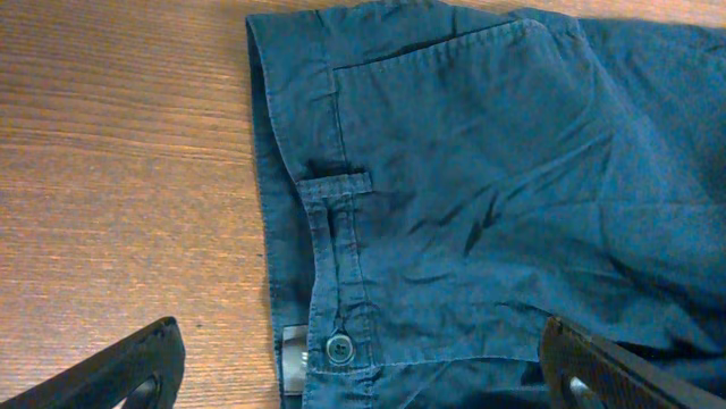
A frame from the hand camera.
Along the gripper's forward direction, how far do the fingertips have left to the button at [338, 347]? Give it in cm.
8.5

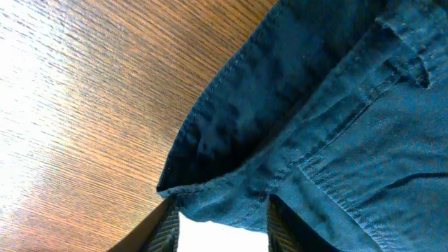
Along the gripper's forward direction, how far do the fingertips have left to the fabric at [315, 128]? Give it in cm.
1.9

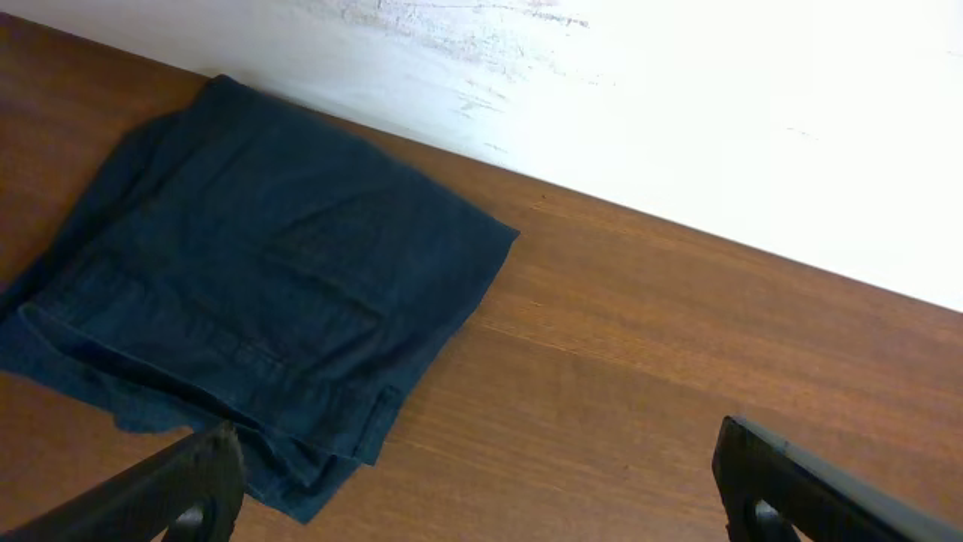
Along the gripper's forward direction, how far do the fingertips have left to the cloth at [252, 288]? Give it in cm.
22.8

